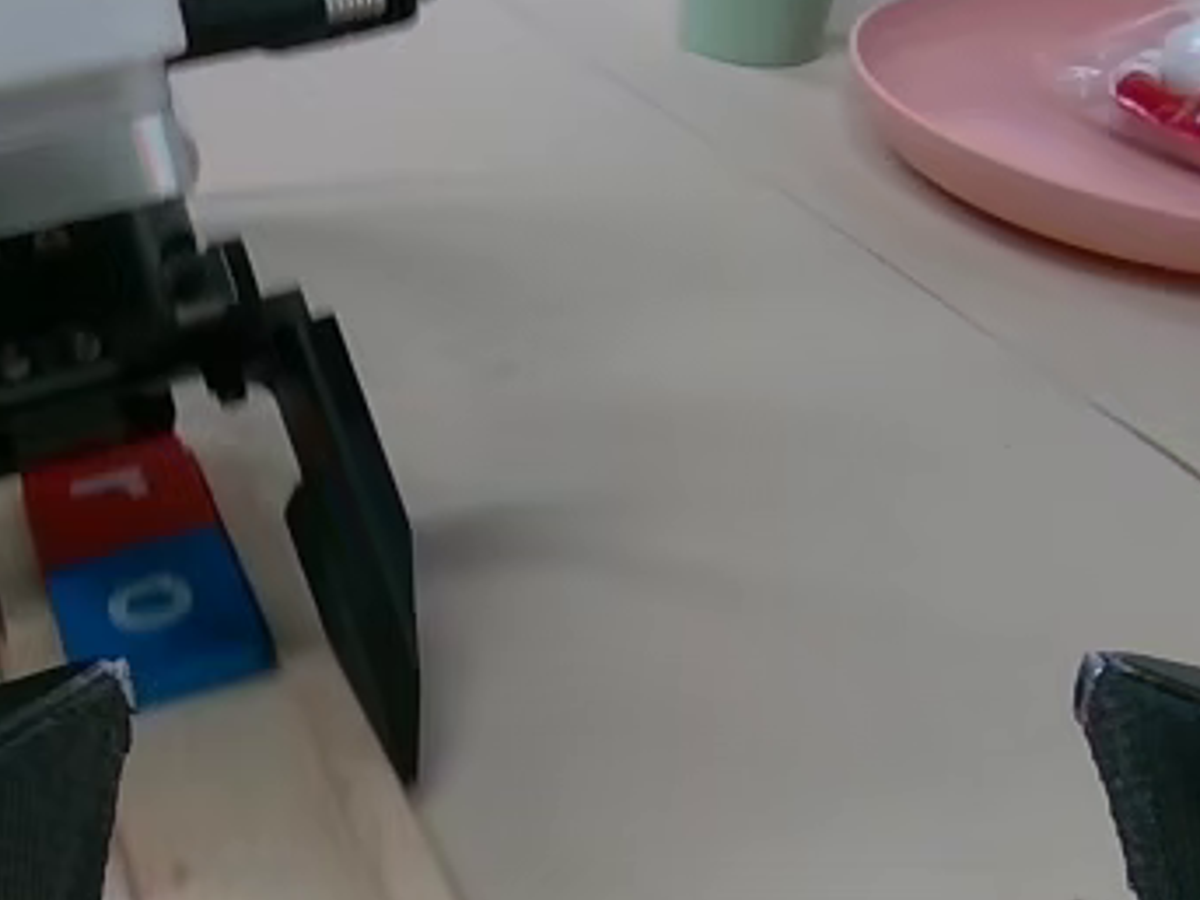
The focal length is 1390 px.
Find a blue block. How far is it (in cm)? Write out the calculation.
Location: (162, 607)
Edges: (69, 651), (251, 590)
Size in pixels = √((251 − 69)² + (651 − 590)²) = 192 px
Actual size ≈ 3.2 cm
Depth = focal length × actual size ÷ size in pixels = 1390 × 3.2 ÷ 192 = 23.2 cm
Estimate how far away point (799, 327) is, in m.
0.342
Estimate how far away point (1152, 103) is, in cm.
43.0
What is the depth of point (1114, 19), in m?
0.496
